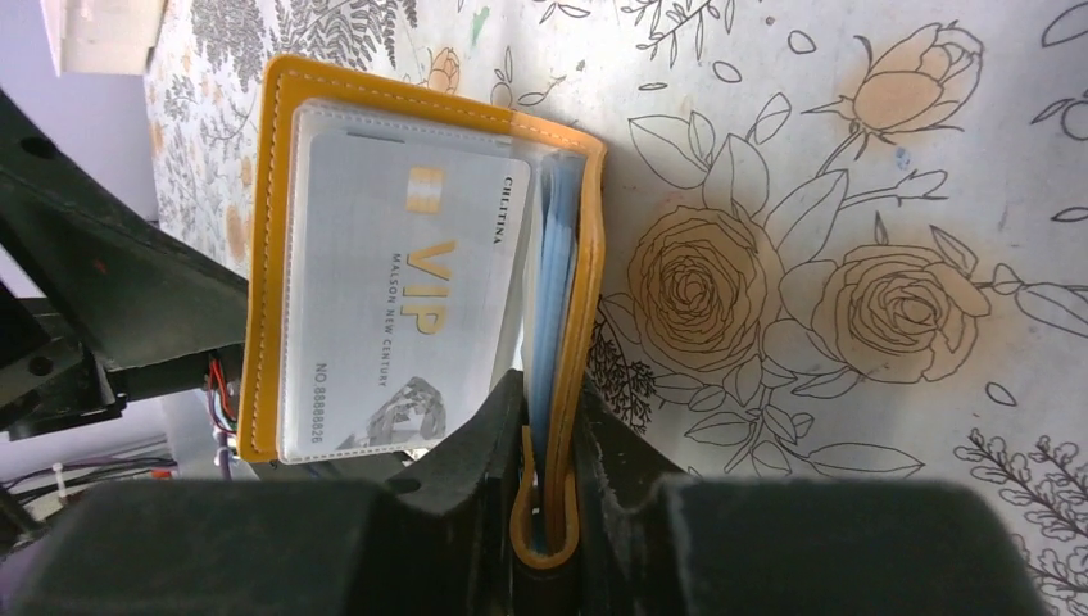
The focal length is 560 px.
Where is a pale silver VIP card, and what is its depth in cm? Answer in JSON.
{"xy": [406, 218], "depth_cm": 13.6}
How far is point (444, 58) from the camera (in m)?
0.18
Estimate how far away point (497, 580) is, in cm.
7.3
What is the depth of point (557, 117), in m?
0.15
